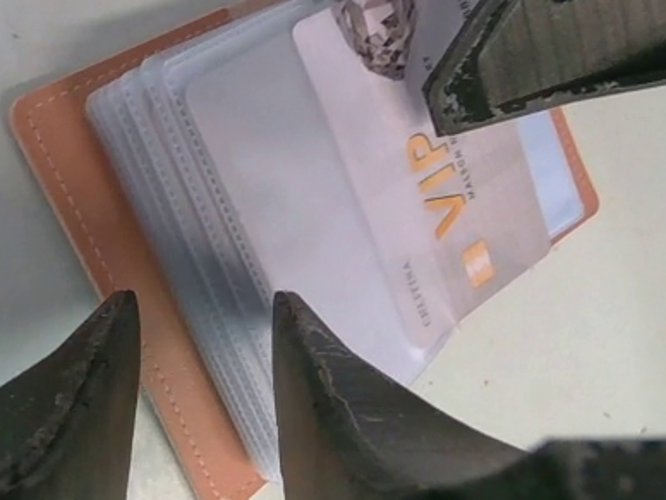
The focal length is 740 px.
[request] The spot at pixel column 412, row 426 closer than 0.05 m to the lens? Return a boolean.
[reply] false
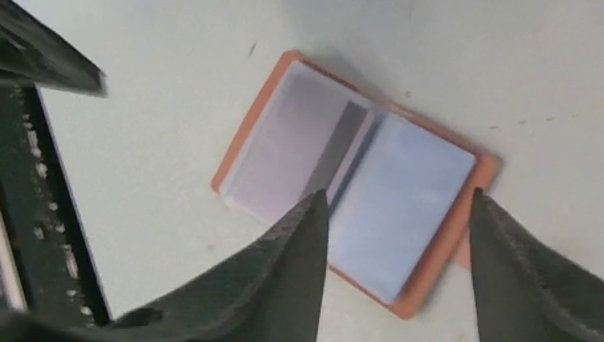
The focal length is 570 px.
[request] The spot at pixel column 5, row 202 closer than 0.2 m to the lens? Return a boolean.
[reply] false
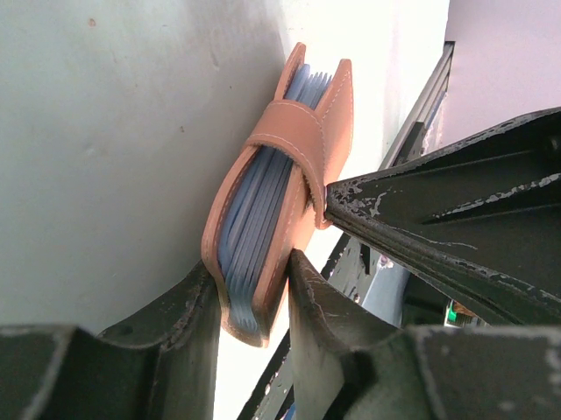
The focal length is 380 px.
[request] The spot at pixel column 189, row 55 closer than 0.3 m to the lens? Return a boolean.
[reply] true
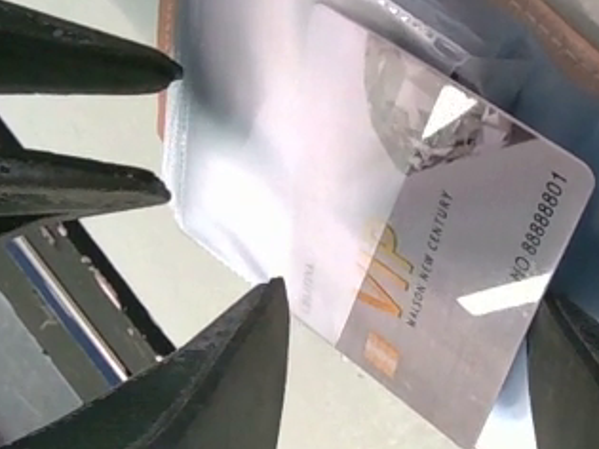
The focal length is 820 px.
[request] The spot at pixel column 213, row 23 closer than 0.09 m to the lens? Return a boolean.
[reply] false
